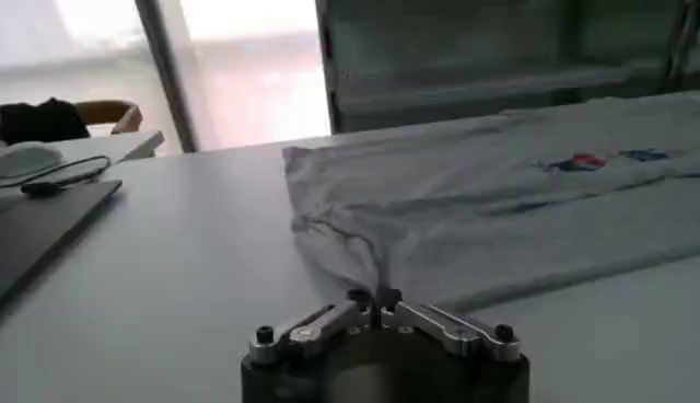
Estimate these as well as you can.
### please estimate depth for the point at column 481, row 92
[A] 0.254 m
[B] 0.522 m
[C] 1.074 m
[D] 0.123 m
[C] 1.074 m

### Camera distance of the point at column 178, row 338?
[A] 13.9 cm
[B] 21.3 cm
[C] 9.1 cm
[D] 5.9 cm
[B] 21.3 cm

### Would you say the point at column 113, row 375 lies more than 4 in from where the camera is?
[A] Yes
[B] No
[A] Yes

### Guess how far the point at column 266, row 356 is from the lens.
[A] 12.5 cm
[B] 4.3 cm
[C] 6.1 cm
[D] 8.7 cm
[A] 12.5 cm

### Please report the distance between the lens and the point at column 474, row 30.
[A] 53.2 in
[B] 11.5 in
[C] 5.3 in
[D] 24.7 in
[A] 53.2 in

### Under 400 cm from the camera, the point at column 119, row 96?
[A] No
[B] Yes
[B] Yes

